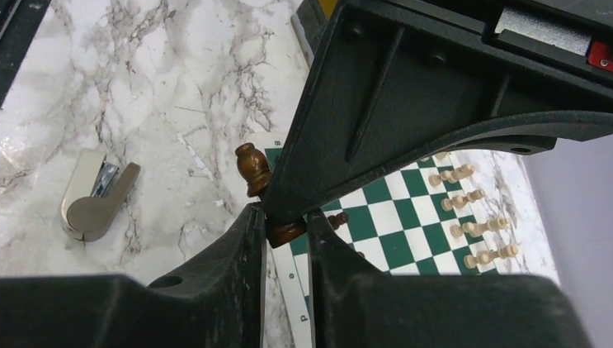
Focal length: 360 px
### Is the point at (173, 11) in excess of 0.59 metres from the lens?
no

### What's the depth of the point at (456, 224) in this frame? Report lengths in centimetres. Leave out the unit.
47.4

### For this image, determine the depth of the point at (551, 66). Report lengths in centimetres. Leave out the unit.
11.1

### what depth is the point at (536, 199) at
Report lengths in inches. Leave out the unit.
24.2

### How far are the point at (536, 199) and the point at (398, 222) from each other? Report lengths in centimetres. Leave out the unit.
34.5

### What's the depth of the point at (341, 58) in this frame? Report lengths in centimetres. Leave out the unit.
12.3

